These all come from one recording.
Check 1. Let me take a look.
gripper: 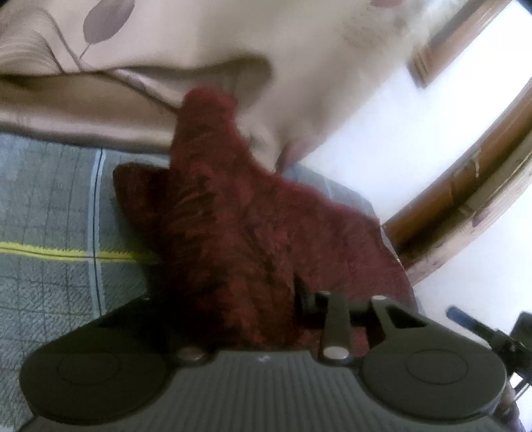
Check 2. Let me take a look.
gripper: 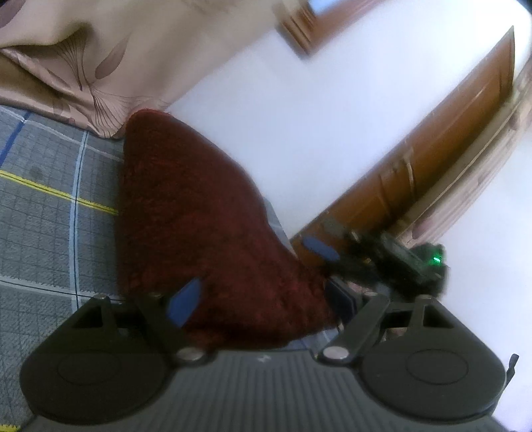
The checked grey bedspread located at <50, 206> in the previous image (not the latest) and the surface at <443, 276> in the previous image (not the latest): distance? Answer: roughly 1789 mm
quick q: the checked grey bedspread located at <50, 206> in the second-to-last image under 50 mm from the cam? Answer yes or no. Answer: no
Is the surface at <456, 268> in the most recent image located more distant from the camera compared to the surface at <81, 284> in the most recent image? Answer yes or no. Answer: yes
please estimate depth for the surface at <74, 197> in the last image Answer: I'd estimate 196 mm.
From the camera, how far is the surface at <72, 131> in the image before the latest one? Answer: Around 148 mm.
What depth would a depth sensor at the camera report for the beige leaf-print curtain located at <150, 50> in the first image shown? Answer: Around 197 mm.
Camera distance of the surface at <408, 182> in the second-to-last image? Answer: Roughly 705 mm from the viewpoint.
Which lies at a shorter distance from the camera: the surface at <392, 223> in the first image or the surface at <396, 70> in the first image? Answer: The surface at <396, 70> in the first image is closer.
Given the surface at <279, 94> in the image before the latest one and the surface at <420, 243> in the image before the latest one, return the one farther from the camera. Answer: The surface at <420, 243> in the image before the latest one is further away.
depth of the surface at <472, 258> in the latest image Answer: Depth: 1063 mm.
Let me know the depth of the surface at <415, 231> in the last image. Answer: I'd say 1016 mm.
